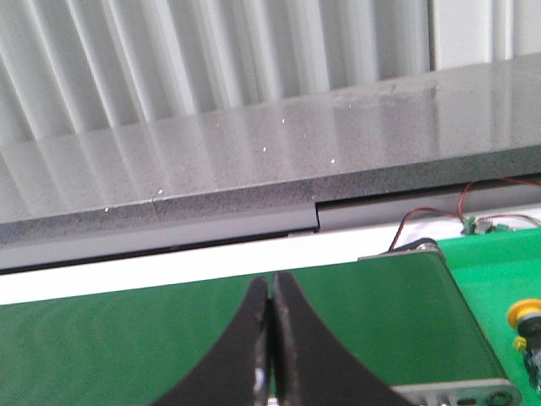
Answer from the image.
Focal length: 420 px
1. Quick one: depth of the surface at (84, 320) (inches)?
15.9 inches.
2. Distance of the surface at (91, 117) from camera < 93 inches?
Yes.
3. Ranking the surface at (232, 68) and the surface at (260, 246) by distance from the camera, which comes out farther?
The surface at (232, 68).
